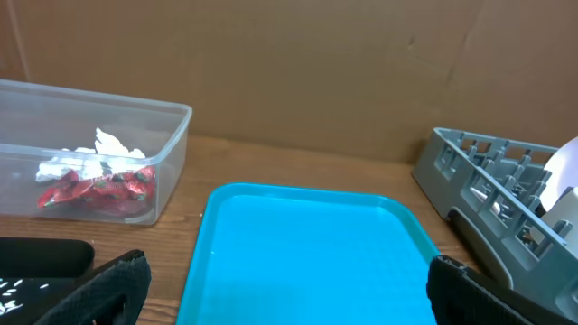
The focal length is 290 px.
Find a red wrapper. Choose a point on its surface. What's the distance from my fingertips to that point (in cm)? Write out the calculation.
Where the fingertips would meet: pixel (287, 267), depth ≈ 9.5 cm
Red wrapper: pixel (117, 194), depth ≈ 32.7 cm
Forward = object depth - fingertip depth = 32.7 - 9.5 = 23.2 cm
Right of the fingertips ≈ -19.3 cm
Down from the fingertips ≈ 0.1 cm
Total distance = √(forward² + right² + down²) = √(23.2² + (-19.3)² + 0.1²) = 30.2 cm
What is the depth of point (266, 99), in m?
0.573
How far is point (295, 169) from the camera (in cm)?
54.2
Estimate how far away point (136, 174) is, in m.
0.311
